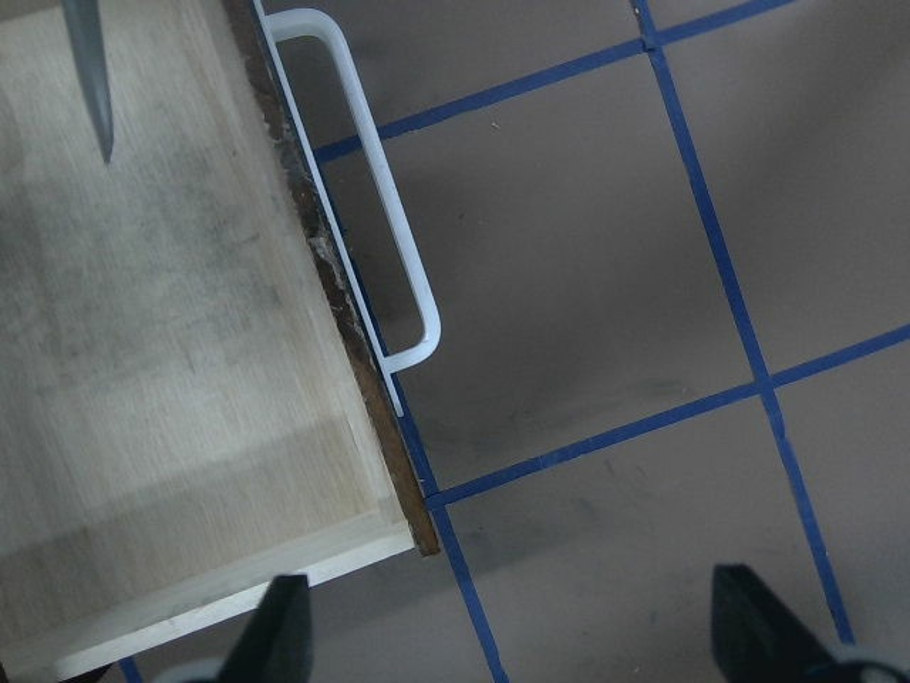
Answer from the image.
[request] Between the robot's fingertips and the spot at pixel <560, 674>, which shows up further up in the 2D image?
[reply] the robot's fingertips
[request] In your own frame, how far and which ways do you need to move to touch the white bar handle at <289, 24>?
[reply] 0.09 m to the left, 0.18 m up, 0.15 m forward
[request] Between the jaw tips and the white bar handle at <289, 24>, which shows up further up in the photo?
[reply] the white bar handle at <289, 24>
